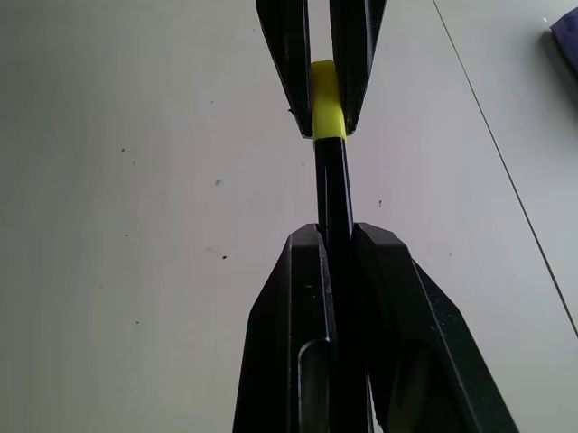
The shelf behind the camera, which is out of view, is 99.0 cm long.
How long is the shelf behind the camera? 99.0 cm
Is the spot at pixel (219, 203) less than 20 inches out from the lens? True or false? true
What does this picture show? A thin black stick-like object with a yellow section is held between dark gripper fingers above a pale, speckled surface.
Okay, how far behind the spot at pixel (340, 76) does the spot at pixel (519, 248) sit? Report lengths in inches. Roughly 4.6 inches farther from the camera.
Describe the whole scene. Dark gripper fingers reach in from the top and bottom of the view, with a slim black and yellow object between them. Behind them is a pale surface with scattered dark specks and a thin dark line running down the right side. Part of a dark bluish-purple object shows in the upper right corner.
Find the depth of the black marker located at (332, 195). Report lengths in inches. It's about 3.7 inches away.
